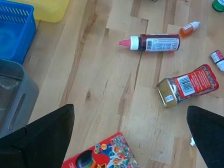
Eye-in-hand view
the surface at column 34, row 117 further from lens than the surface at column 137, row 31
(yes/no) no
the surface at column 193, row 59 further from lens than the surface at column 214, row 139
(yes/no) yes
What is the direct line distance between the pink cap at column 125, row 43 and the surface at column 137, row 31? Give it in meters. Digits only. 0.055
